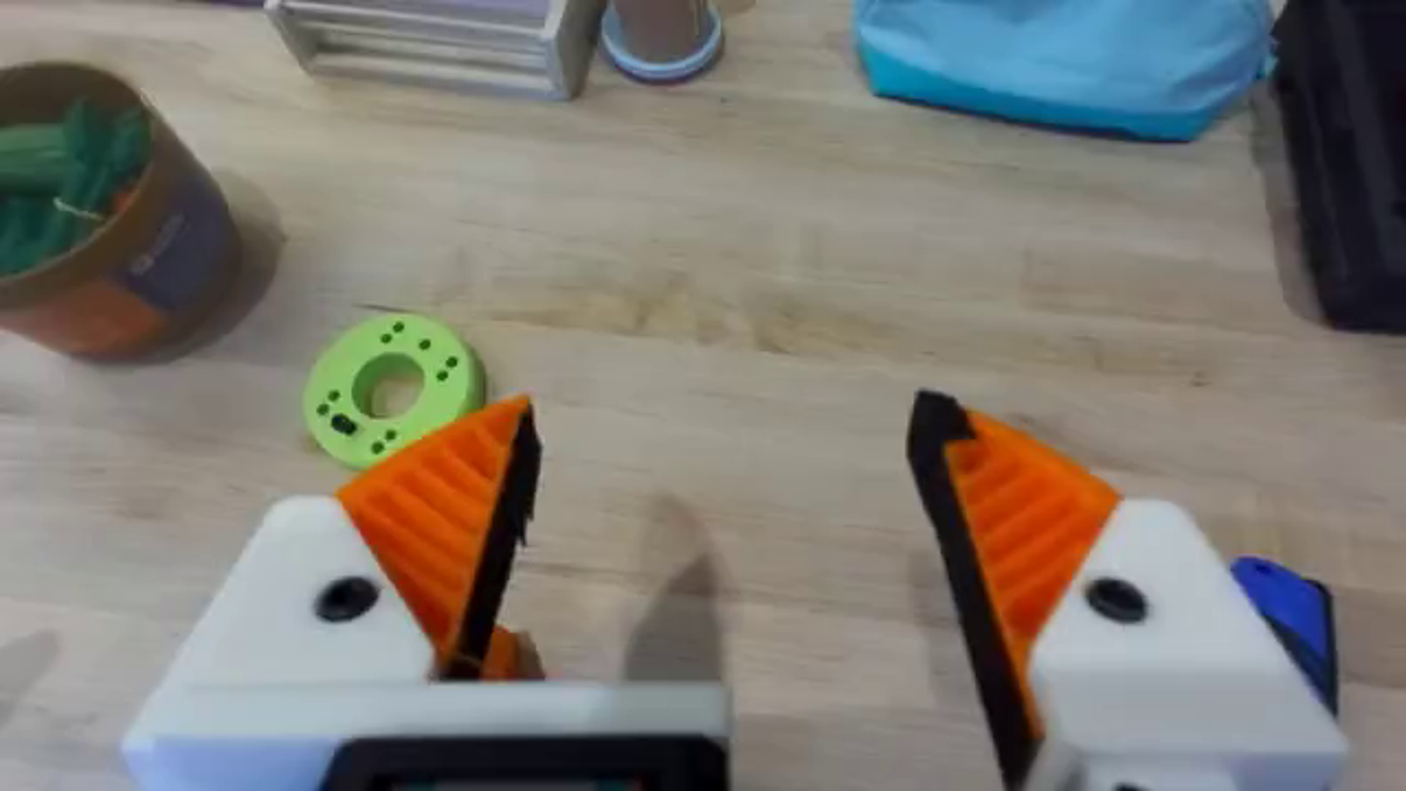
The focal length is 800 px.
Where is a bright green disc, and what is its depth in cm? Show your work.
Position in the image: (387, 390)
Endpoints: (305, 425), (464, 340)
Size in the image = √((464 − 305)² + (425 − 340)²) = 180 px
True size ≈ 9.0 cm
Depth = focal length × true size / size in the image = 800 × 9.0 / 180 = 40.0 cm
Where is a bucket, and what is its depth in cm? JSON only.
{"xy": [99, 220], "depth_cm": 38.5}
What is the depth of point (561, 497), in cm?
41.6
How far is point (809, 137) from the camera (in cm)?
50.8
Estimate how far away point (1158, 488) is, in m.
0.414
